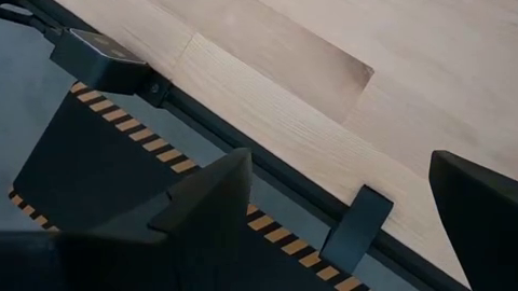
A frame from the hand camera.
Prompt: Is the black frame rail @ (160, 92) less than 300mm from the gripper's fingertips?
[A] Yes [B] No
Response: [A]

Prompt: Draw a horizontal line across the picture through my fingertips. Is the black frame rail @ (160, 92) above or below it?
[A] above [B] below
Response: [A]

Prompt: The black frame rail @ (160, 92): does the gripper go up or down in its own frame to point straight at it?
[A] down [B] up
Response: [A]

